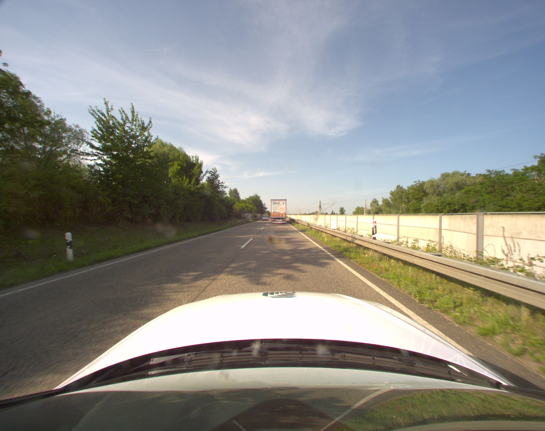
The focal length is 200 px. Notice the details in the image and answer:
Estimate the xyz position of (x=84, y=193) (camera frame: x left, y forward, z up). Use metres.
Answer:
(11.02, 11.72, 1.18)

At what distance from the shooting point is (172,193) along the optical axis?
20271mm

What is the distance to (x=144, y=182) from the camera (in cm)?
1517

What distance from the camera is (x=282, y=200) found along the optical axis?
32592 millimetres

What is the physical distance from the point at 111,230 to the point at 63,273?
8138 millimetres

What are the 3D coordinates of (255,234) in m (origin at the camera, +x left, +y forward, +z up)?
(1.67, 16.58, -1.60)

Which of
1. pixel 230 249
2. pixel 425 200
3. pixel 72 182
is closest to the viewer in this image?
pixel 230 249

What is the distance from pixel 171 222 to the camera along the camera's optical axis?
20.3 meters

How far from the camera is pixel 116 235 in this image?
1188cm

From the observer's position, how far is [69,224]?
33.5ft

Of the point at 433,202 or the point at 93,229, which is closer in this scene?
the point at 93,229

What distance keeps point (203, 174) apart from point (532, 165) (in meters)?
61.3

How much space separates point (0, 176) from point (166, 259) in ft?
22.8

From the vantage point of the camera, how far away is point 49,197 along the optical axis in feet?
32.3

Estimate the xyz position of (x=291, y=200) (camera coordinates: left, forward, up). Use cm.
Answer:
(-250, 3262, 222)

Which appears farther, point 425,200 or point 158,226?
point 425,200

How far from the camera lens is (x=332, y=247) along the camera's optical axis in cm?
930

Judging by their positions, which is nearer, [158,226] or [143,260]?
[143,260]

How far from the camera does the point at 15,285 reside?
4.53 meters

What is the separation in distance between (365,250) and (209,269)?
5.56m

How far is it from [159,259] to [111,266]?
1352 mm

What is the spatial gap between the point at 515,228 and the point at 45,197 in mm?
21157

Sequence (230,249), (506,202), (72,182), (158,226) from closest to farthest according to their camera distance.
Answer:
(230,249) < (72,182) < (158,226) < (506,202)
